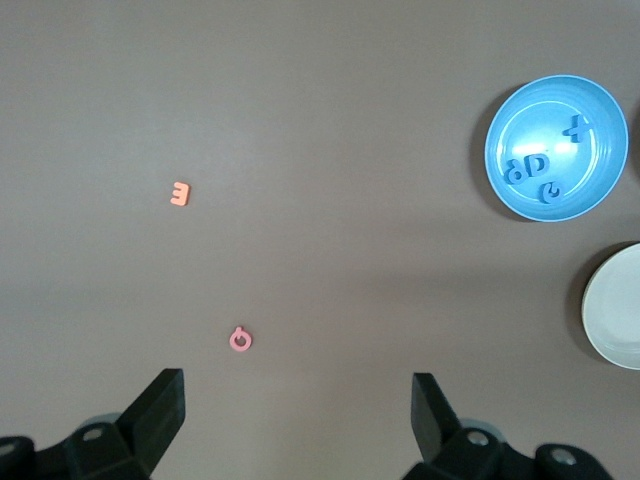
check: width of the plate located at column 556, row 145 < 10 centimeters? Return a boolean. false
